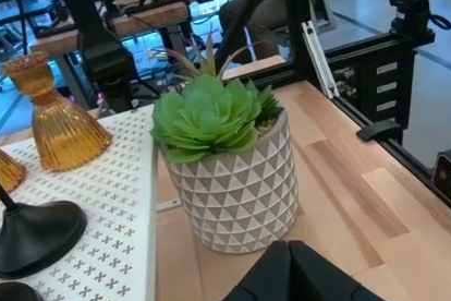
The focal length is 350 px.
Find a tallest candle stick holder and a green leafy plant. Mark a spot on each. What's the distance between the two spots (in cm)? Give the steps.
Tallest candle stick holder: pixel (72, 139), depth ≈ 33.2 cm
Green leafy plant: pixel (205, 117), depth ≈ 32.0 cm
Offset across the image ≈ 12.9 cm
Depth offset = 33.2 - 32.0 = 1.2 cm
Straight-line distance = √(offset across the image² + depth offset²) = √(12.9² + 1.2²) = 13.0 cm
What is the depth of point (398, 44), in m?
0.75
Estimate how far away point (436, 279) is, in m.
0.33
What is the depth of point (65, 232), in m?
0.24
